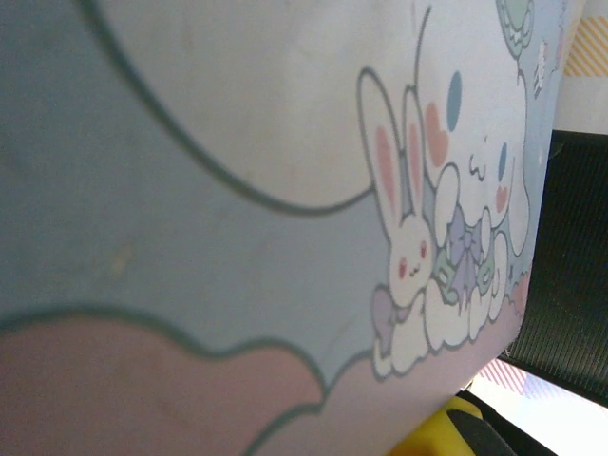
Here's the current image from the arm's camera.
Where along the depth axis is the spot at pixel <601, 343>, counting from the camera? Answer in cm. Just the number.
41.4
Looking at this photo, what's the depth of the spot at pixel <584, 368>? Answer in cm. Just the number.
42.6
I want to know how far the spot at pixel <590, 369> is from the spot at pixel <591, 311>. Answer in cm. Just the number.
6.8
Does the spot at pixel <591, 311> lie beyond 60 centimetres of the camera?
no
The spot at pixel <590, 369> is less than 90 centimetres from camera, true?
yes
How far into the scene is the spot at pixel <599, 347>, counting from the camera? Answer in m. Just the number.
0.416
